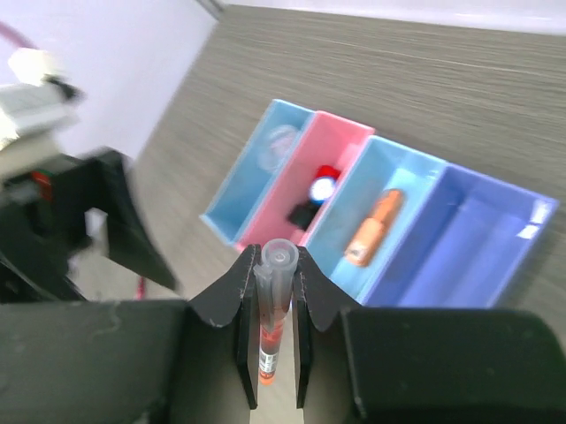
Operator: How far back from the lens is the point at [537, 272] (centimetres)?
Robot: roughly 26.4 centimeters
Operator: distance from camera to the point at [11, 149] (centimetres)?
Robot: roughly 20.2 centimeters
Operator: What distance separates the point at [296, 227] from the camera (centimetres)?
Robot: roughly 40.7 centimeters
